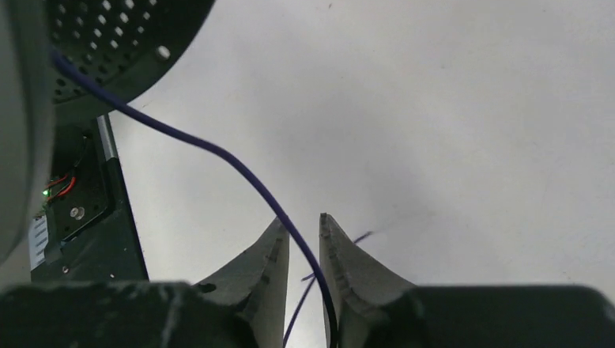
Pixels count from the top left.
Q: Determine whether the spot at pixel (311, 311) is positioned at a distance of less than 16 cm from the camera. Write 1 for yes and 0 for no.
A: 0
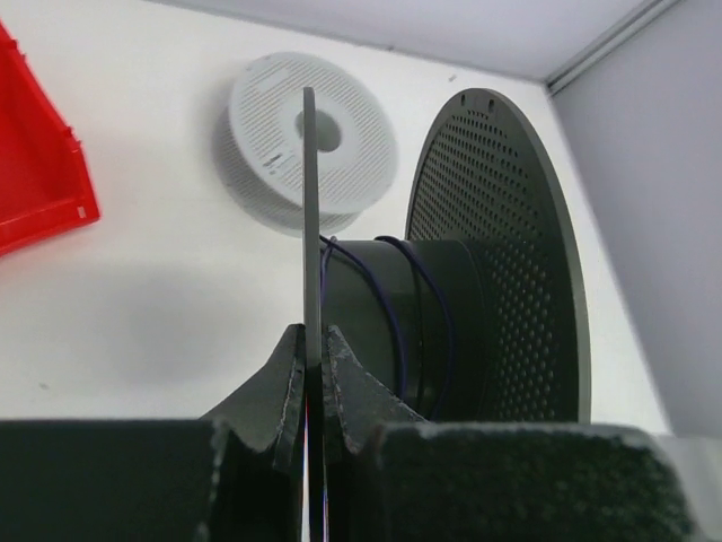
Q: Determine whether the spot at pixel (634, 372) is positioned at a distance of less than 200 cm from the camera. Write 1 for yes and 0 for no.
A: 1
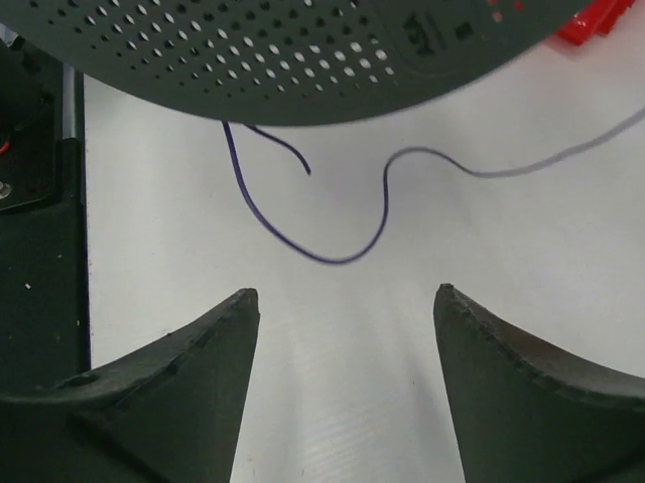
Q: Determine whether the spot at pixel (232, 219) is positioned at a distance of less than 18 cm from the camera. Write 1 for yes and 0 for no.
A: 0
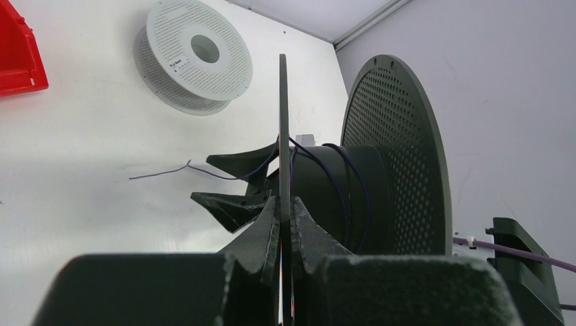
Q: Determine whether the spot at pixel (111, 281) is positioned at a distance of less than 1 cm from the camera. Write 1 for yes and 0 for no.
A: 0
